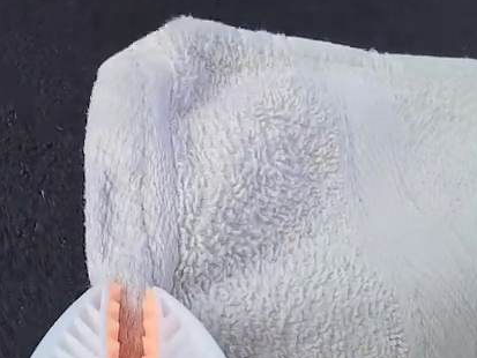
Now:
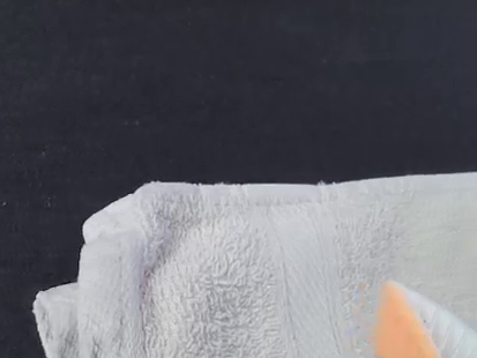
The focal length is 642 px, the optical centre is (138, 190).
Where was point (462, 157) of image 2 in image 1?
out of view
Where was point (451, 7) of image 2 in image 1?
out of view
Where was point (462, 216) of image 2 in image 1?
out of view
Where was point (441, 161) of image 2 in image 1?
out of view
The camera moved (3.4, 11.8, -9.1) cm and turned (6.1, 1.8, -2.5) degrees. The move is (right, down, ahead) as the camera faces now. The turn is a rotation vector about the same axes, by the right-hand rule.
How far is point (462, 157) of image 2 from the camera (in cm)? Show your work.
In image 1: out of view, so can't triangulate
Estimated depth ≈ 25.1 cm
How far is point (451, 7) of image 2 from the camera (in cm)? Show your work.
In image 1: out of view, so can't triangulate
Estimated depth ≈ 28.7 cm
